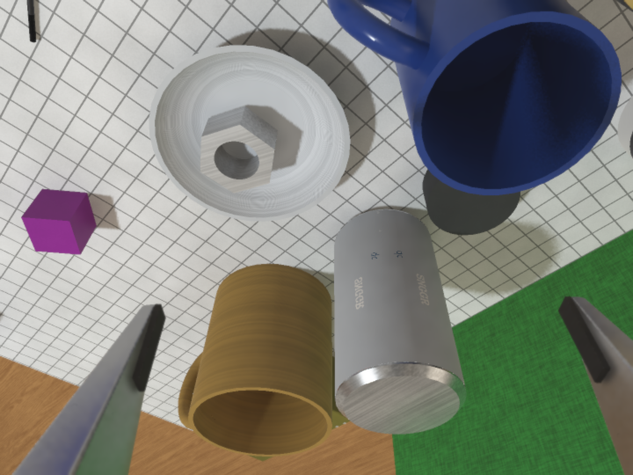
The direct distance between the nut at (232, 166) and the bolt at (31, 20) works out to 0.12 metres.
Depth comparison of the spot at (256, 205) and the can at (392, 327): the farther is the spot at (256, 205).
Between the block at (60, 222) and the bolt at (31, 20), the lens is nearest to the bolt.
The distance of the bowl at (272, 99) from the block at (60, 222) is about 0.15 metres.
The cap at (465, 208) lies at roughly 0.29 metres from the camera.
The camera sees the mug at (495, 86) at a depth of 0.24 metres.
